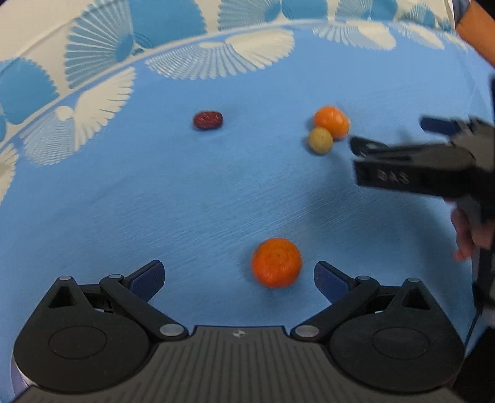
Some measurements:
The estimated depth of the small orange seen at (277, 260) from the camera is 6 in.
